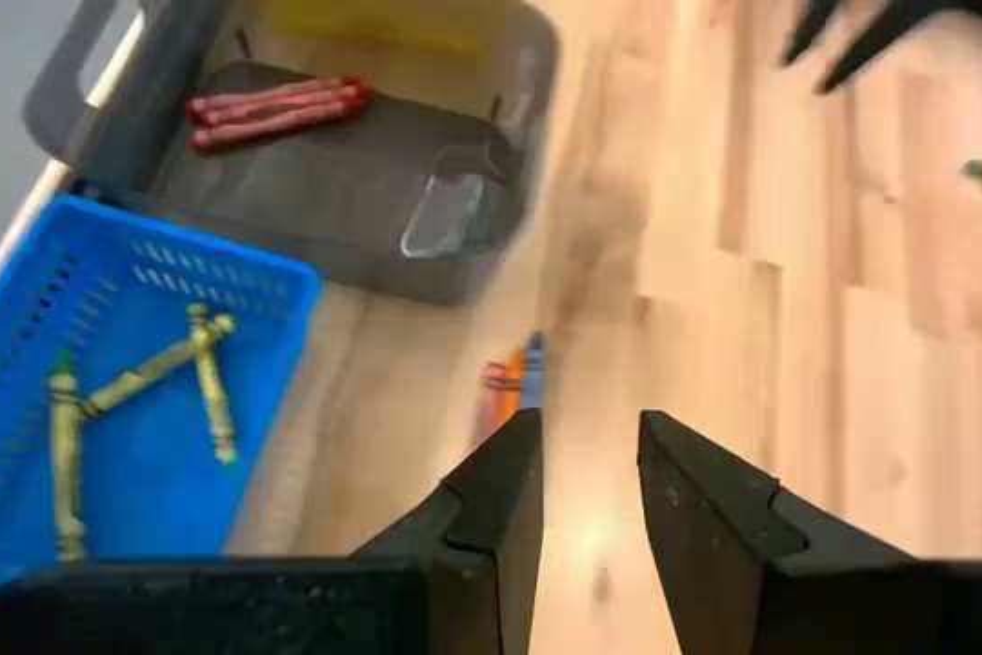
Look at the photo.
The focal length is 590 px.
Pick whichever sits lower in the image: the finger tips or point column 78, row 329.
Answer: The finger tips.
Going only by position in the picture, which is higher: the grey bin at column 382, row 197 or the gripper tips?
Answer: The grey bin at column 382, row 197.
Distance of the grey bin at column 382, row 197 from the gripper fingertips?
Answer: About 9.9 inches.
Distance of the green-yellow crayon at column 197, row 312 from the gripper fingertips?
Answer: About 9.4 inches.
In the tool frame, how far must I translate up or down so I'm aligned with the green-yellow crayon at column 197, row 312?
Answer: Down: 1.1 inches.
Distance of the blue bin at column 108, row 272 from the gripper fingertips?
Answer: About 10.3 inches.
